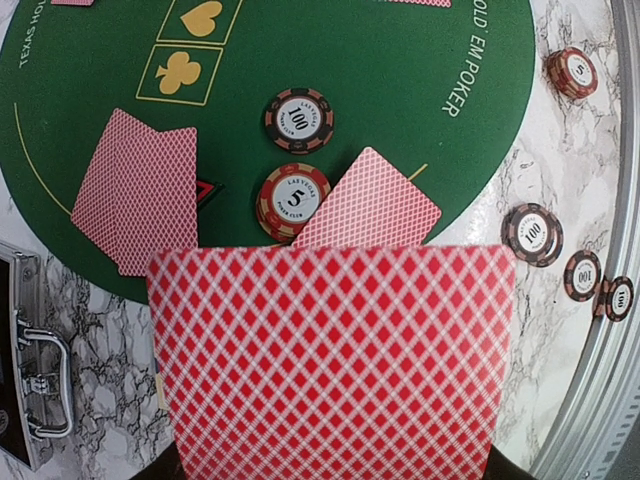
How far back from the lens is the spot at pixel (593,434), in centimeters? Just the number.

22

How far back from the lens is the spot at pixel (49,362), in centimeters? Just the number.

21

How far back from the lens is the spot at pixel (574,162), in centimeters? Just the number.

20

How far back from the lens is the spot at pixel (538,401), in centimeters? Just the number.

21

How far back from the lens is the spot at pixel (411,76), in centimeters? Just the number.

19

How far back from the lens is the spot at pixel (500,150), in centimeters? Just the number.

20

